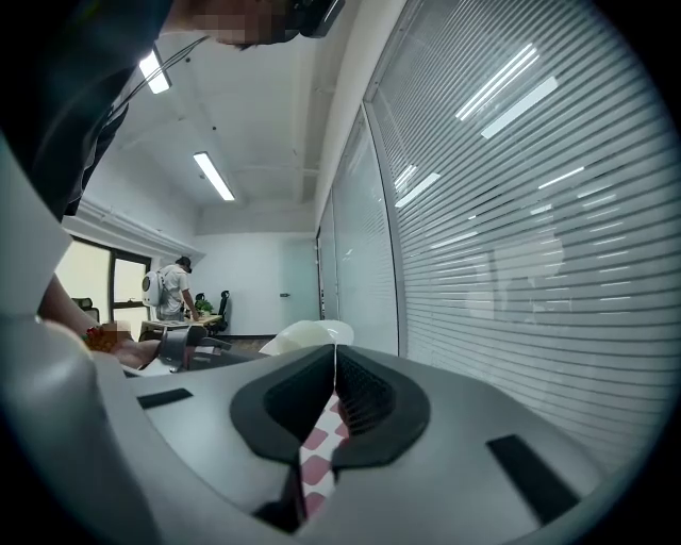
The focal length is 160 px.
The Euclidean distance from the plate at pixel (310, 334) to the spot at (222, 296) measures 13.1ft.
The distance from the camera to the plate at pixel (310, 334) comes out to 0.7ft.
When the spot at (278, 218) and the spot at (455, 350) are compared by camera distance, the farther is the spot at (278, 218).
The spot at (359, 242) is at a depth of 3.5ft.
